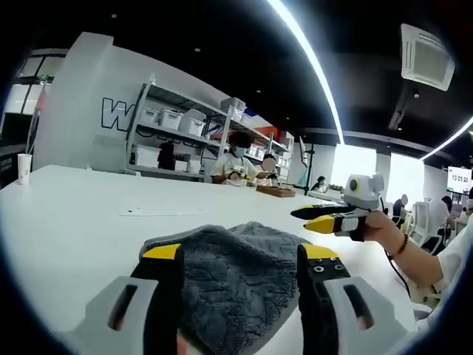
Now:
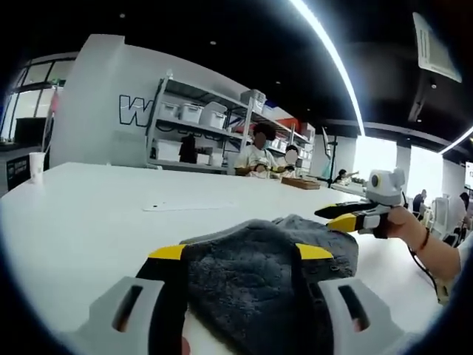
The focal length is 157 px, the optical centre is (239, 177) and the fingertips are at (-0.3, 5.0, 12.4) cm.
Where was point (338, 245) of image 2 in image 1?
[289, 250]
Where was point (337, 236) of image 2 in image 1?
[292, 242]
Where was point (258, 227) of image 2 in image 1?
[211, 231]
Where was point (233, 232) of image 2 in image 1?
[190, 234]
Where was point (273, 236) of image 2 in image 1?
[224, 240]
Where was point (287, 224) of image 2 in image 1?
[245, 230]
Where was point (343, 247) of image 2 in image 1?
[293, 252]
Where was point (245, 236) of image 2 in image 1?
[200, 238]
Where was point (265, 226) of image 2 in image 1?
[218, 231]
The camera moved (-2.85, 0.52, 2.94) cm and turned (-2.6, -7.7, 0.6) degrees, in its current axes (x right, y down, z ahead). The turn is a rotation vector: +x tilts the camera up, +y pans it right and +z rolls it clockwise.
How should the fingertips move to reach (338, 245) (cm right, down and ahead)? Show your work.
Same point in image 1: (289, 250)
Lens distortion: too large to triangulate
Depth: about 16.1 cm
Right of the camera: about 13.1 cm
Down from the camera: about 8.9 cm
Offset = (right, down, depth) - fingertips = (13.1, 8.9, 16.1) - (-0.3, 5.0, 12.4) = (13.4, 3.9, 3.7) cm
Between the fingers? no
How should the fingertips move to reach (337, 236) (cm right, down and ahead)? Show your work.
Same point in image 1: (292, 242)
Lens distortion: too large to triangulate
Depth: about 18.9 cm
Right of the camera: about 14.8 cm
Down from the camera: about 8.9 cm
Offset = (right, down, depth) - fingertips = (14.8, 8.9, 18.9) - (-0.3, 5.0, 12.4) = (15.1, 3.9, 6.5) cm
Between the fingers? no
